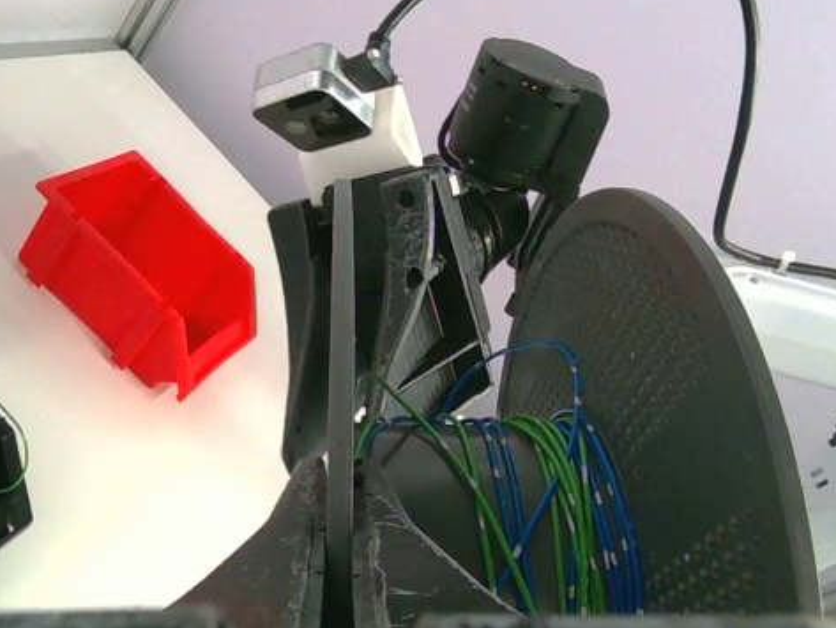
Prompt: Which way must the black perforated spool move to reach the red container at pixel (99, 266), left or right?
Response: Left

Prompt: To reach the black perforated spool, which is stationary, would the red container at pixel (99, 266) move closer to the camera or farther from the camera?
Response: Closer

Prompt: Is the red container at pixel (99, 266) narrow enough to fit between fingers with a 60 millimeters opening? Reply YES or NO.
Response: NO

